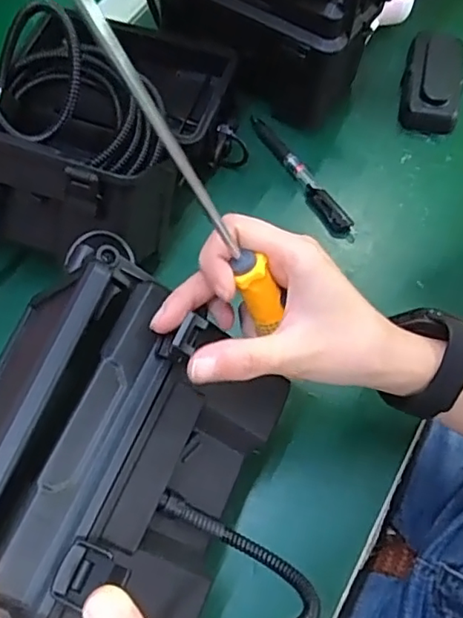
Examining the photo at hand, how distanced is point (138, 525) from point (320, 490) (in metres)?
0.164

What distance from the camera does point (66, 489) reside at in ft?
0.887

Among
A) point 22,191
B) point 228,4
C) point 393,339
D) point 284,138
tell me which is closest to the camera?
point 393,339

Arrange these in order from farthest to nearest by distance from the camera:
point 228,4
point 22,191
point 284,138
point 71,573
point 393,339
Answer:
point 284,138 > point 228,4 > point 22,191 > point 393,339 > point 71,573

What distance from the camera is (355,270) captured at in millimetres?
480

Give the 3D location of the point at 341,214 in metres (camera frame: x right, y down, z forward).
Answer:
(0.090, -0.077, 0.473)

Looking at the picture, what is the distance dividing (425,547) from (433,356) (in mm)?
271

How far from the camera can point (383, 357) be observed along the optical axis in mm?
306

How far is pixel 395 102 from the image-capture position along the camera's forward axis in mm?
546

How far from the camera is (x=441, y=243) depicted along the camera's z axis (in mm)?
477

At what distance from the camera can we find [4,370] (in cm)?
33.3

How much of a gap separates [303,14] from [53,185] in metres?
0.223

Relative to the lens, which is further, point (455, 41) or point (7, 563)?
point (455, 41)

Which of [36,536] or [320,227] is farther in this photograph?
[320,227]

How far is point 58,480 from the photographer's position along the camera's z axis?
10.62 inches

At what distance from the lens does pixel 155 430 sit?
0.298 metres

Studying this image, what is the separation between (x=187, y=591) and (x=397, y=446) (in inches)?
7.32

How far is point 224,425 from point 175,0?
354 millimetres

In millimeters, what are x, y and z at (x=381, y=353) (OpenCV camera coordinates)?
(79, 23, 305)

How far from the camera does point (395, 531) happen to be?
1.965ft

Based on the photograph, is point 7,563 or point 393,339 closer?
point 7,563

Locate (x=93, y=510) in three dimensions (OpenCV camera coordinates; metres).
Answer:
(-0.064, 0.094, 0.275)

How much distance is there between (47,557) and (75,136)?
305mm
